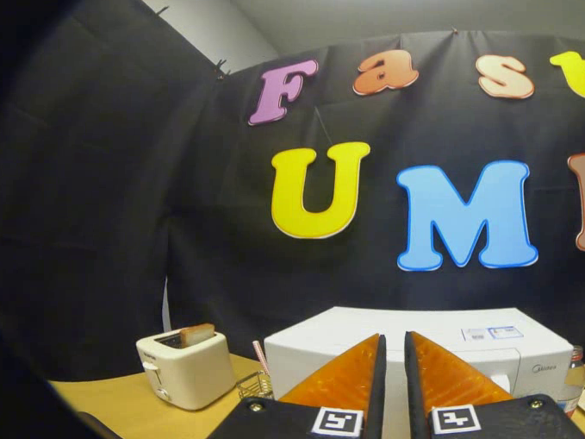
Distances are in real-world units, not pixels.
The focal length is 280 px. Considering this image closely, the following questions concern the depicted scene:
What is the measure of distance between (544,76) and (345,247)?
891 millimetres

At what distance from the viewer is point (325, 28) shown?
187.2cm

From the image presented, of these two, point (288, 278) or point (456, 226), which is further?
point (288, 278)

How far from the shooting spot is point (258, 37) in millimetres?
1986

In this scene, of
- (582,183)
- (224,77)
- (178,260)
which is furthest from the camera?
(224,77)

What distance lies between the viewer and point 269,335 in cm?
78.7

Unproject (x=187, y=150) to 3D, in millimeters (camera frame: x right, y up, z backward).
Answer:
(-469, 319, -1117)

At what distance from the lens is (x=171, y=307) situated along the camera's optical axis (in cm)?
101.2

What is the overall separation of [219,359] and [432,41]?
130.0 centimetres

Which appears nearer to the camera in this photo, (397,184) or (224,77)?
(397,184)

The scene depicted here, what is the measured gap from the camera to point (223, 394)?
531mm

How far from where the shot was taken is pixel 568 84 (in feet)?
1.502

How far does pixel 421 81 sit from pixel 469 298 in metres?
0.750

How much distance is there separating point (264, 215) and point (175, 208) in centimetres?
43.9

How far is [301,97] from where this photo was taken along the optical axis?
37.36 inches

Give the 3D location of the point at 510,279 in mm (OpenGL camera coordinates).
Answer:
(472, -159, -477)

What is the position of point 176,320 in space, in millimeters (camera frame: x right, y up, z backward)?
(-502, -432, -998)

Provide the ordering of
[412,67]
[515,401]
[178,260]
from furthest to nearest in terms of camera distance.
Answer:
[178,260], [412,67], [515,401]

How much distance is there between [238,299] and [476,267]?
69.4cm

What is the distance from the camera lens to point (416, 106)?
70.5 centimetres

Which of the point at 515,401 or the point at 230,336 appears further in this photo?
the point at 230,336

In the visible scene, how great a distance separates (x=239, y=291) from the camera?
0.856 metres
